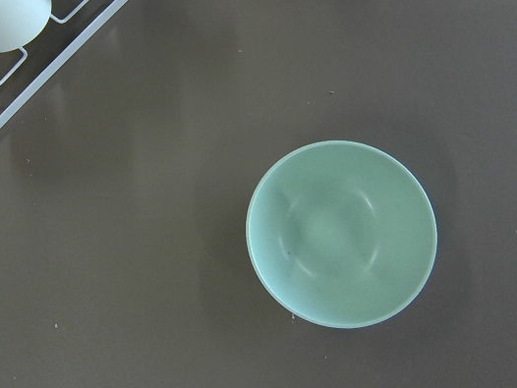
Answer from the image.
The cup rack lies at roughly 44 centimetres from the camera.
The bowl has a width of 14 centimetres.
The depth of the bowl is 38 centimetres.
